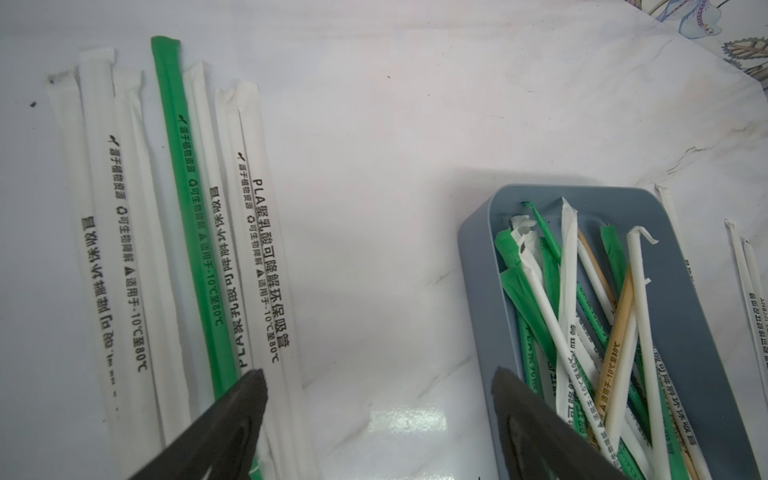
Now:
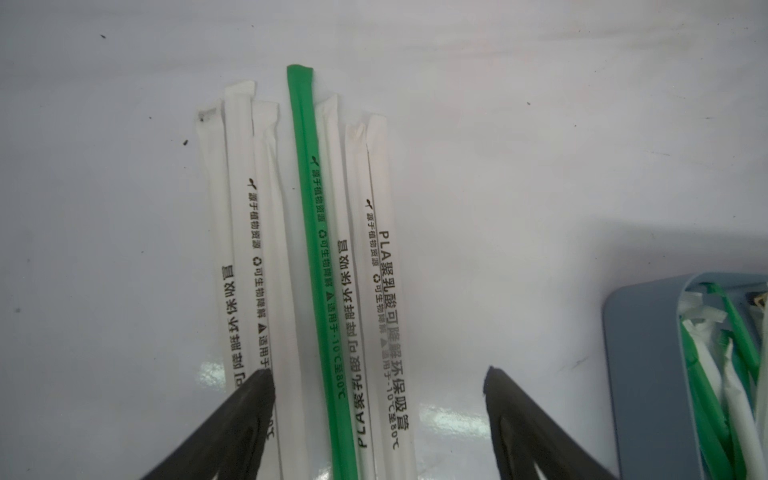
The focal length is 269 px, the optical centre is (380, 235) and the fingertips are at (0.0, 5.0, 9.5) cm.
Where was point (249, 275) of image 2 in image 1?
[112, 223]
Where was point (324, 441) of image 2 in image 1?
[202, 365]
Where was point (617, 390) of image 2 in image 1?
[470, 294]
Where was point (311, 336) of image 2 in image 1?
[184, 273]
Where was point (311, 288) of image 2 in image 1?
[183, 232]
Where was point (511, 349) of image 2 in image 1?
[383, 272]
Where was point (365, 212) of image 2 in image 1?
[237, 163]
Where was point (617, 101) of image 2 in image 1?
[460, 77]
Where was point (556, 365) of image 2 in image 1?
[422, 281]
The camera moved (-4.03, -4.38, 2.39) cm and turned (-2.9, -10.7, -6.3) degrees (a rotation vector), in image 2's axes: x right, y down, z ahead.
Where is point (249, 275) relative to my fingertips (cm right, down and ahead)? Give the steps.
In image 1: (112, 223)
Lens distortion: small
With the camera's turn undone = (112, 223) rotated by (2.9, 10.7, 6.3) degrees = (199, 189)
Parallax in y = 189 - 275 = -86 px
Pixels from centre = 189 - 235 = -46 px
Depth = (focal length · move down - pixels from centre · move ahead) / parallax = (269 · (-4.38) - (-46) · 2.39) / (-86) = (-1178.22 - (-109.94)) / (-86) = -1068.28 / (-86) = 12.4 cm
Right of the camera ≈ -6.1 cm
Down from the camera ≈ 1.7 cm
Offset = (right, down, depth) - fingertips = (-6.1, 1.7, 12.4) - (0.0, 5.0, 9.5) = (-6.1, -3.3, 2.9) cm
Between the fingers? no
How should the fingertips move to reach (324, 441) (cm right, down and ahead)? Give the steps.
In image 1: (202, 365)
Lens distortion: small
With the camera's turn undone = (202, 365) rotated by (2.9, 10.7, 6.3) degrees = (259, 322)
Parallax in y = 322 - 441 = -119 px
Pixels from centre = 322 - 235 = 87 px
Depth = (focal length · move down - pixels from centre · move ahead) / parallax = (269 · (-4.38) - 87 · 2.39) / (-119) = (-1178.22 - 207.93) / (-119) = -1386.15 / (-119) = 11.6 cm
Right of the camera ≈ -2.5 cm
Down from the camera ≈ 8.3 cm
Offset = (right, down, depth) - fingertips = (-2.5, 8.3, 11.6) - (0.0, 5.0, 9.5) = (-2.5, 3.3, 2.1) cm
Between the fingers? no
